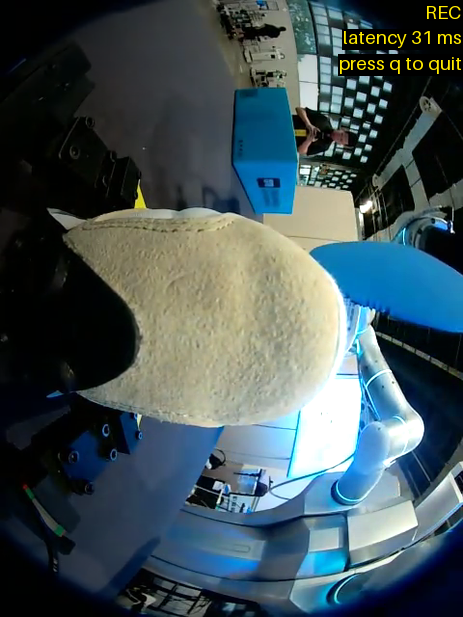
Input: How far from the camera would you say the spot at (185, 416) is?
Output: The camera is 0.05 metres from the spot at (185, 416).
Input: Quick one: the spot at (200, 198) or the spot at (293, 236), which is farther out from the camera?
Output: the spot at (293, 236)
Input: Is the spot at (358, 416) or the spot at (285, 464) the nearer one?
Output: the spot at (358, 416)
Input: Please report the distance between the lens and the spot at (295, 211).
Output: Approximately 2.33 metres.
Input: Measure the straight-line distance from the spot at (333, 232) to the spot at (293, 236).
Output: Close to 0.53 metres.
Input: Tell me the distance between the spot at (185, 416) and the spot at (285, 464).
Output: approx 3.06 metres
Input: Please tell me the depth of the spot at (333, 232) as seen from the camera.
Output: Close to 2.19 metres.
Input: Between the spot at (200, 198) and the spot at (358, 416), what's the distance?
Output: I get 2.19 metres.
